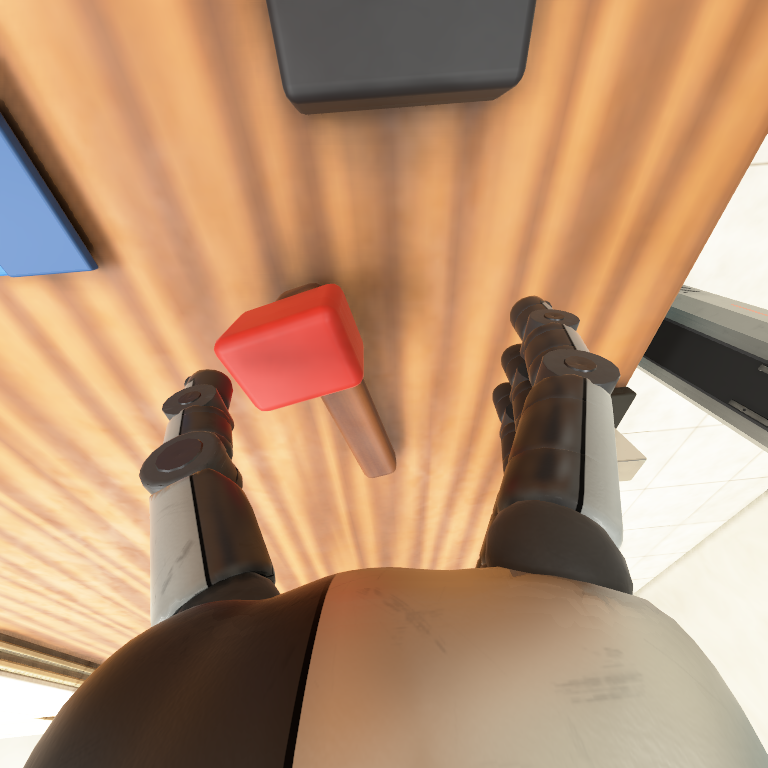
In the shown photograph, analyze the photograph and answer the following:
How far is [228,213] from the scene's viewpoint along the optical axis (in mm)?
186

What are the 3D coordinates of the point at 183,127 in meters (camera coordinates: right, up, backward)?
(-0.118, 0.151, -0.161)

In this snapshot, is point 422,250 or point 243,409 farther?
point 243,409

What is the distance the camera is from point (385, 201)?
188 millimetres

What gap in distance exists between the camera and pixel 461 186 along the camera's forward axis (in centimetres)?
18.6

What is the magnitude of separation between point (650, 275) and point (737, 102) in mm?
103

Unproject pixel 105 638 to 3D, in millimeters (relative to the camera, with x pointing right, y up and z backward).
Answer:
(-677, -619, -665)

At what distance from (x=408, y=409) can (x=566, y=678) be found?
275 mm

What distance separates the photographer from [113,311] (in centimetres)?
21.9

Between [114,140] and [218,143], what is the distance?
59mm

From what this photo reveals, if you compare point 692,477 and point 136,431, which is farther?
point 692,477

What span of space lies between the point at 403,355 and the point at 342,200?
131 mm

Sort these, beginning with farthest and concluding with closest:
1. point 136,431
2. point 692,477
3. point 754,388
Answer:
1. point 692,477
2. point 754,388
3. point 136,431

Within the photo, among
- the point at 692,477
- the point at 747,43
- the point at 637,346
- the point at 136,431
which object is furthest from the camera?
the point at 692,477

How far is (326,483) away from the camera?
1.203 feet

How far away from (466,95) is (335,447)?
1.016ft

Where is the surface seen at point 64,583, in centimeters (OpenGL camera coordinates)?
(-56.6, -35.3, -48.5)

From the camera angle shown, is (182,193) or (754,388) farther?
(754,388)

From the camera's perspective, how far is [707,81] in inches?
6.45

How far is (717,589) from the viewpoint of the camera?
239.3 centimetres

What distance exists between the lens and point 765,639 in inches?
82.90

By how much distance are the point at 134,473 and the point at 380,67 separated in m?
0.44

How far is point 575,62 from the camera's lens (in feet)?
0.51
